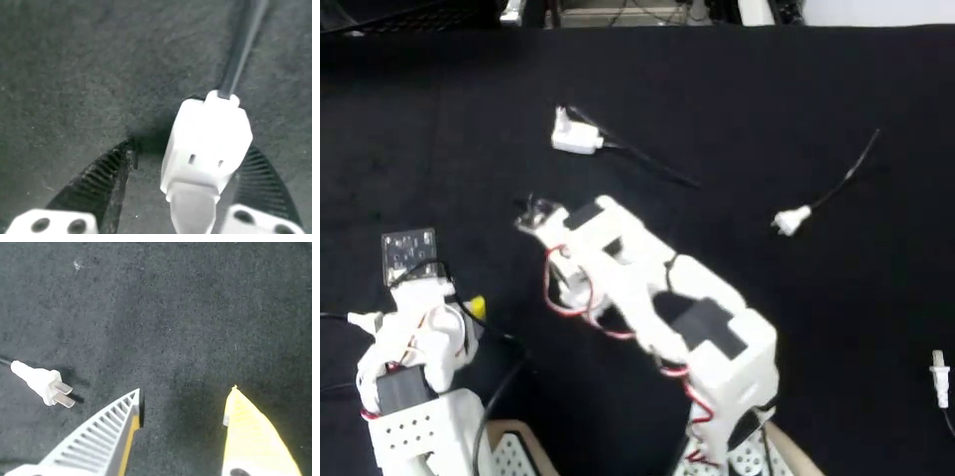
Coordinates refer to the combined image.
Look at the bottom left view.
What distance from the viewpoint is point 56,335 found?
0.174 meters

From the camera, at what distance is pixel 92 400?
6.54 inches

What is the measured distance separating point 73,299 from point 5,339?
58 millimetres

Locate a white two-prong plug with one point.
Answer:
(39, 385)

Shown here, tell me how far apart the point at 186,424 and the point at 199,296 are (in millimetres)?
87

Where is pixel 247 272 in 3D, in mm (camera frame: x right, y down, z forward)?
(63, -59, 169)

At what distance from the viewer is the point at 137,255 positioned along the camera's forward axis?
176mm

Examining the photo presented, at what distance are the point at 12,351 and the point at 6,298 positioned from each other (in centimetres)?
4.0

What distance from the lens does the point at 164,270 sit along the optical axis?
0.568ft

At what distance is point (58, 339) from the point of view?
0.568ft

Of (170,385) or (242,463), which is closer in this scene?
(242,463)

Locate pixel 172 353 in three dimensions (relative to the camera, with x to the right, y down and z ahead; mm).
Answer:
(11, -4, 166)

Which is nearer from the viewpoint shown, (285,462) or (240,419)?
(285,462)

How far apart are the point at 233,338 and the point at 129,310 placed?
0.073 meters

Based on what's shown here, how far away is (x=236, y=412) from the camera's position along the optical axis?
11.0cm

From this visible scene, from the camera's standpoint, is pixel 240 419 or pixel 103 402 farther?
pixel 103 402

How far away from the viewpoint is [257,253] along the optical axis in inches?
6.68

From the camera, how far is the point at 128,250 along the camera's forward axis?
0.580ft
